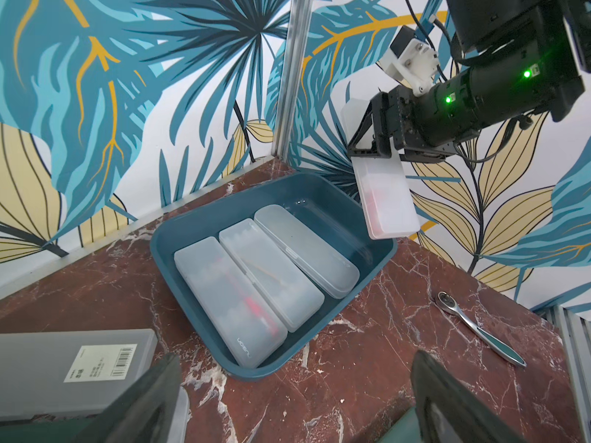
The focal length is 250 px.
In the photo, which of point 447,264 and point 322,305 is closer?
point 322,305

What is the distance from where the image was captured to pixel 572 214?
0.442 metres

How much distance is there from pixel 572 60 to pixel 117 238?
1.911ft

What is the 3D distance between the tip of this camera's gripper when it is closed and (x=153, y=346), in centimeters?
25.7

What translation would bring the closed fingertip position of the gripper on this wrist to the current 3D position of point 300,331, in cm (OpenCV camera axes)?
(0.7, 9.5, 25.4)

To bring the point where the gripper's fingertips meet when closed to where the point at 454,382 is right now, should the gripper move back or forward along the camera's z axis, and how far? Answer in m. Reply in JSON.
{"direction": "back", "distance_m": 0.018}

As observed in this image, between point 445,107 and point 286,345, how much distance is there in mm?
319

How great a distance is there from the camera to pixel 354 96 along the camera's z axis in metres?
0.568

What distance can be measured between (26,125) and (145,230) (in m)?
0.196

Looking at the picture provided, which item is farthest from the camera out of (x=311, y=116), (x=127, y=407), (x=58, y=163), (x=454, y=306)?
(x=311, y=116)

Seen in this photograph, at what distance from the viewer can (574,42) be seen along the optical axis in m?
0.172

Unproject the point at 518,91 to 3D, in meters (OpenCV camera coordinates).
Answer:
(0.182, -0.099, 0.202)

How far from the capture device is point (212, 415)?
0.280 metres

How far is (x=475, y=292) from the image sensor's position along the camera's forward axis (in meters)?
0.500

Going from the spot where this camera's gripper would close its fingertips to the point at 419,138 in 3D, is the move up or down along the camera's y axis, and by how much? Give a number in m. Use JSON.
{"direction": "up", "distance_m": 0.138}

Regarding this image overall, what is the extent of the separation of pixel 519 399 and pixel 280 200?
48.7 cm

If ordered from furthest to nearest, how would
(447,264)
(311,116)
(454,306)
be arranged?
(311,116), (447,264), (454,306)

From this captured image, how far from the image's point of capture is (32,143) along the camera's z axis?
0.996 feet

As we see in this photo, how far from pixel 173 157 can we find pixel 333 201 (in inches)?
13.00

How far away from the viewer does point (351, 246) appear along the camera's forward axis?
505mm

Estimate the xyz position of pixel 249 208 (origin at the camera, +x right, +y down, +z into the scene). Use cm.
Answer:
(-8.6, -2.3, 46.8)

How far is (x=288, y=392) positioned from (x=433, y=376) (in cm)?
28.3

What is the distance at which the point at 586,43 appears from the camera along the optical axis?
166 millimetres

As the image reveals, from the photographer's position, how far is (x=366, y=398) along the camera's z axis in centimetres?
32.6

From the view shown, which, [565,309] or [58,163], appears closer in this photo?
[58,163]

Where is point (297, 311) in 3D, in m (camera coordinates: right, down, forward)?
(0.004, 0.121, 0.356)

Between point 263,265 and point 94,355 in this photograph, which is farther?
point 263,265
